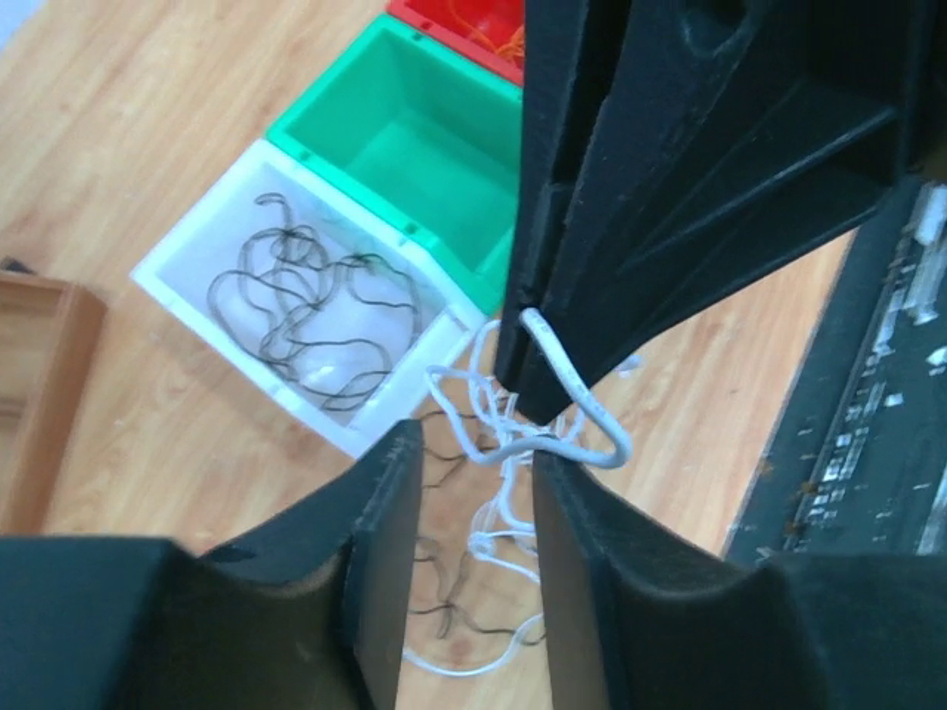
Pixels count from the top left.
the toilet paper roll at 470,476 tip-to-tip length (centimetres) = toilet paper roll not visible
white bin pixel = 170,280
